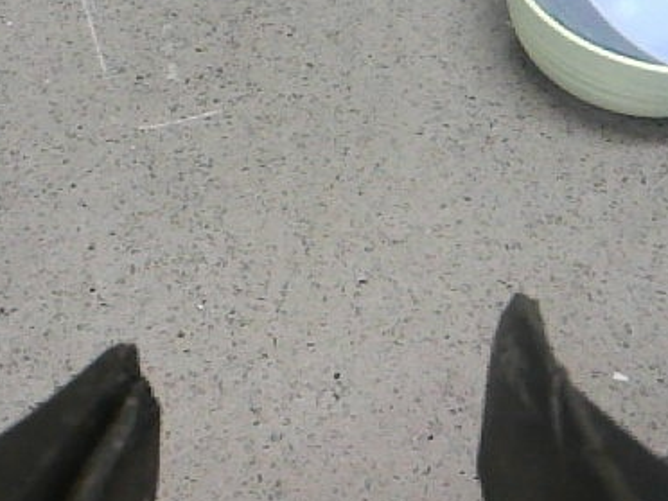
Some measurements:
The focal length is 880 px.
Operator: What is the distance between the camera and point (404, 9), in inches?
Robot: 17.1 in.
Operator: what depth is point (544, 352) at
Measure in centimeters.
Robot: 10.7 cm.
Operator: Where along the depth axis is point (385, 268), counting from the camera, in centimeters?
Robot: 35.0 cm.
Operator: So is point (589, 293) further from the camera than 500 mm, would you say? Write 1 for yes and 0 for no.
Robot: 0
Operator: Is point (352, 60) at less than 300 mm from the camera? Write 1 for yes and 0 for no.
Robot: 0
